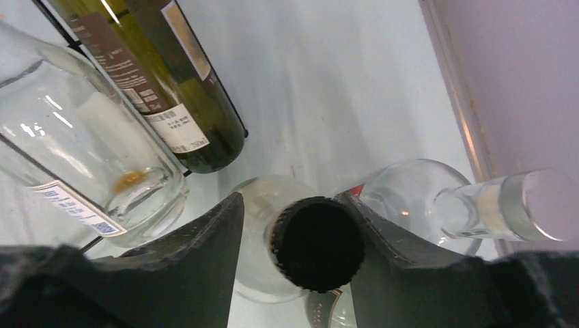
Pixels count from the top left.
In camera coordinates, the black cap at [316, 242] has a depth of 88 millimetres.
The distance from the camera to the small bottle at [81, 152] comes out to 210 millimetres.
The real-world width of the black cap at [316, 242] is close to 28 millimetres.
